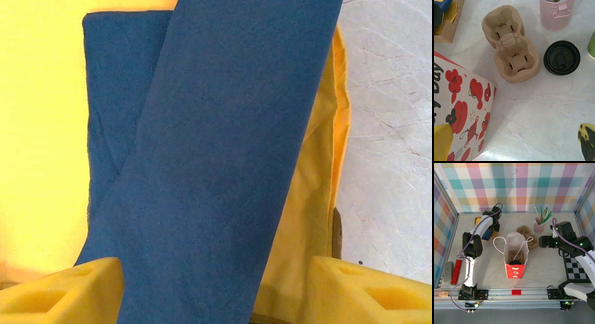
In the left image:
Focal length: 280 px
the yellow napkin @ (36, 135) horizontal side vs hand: left
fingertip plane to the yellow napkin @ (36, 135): 8.7 cm
